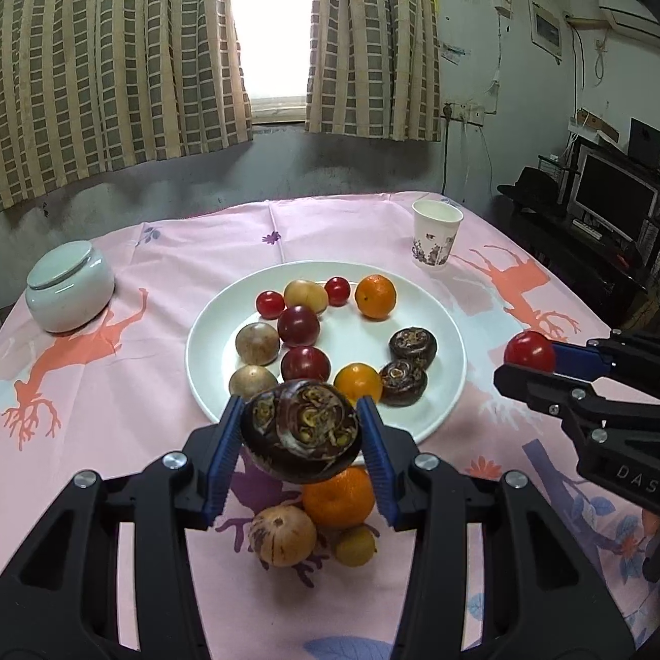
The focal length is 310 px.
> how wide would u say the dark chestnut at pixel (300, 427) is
3.9 cm
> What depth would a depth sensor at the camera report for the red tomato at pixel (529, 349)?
12.2 cm
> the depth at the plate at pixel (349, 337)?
31.4 cm
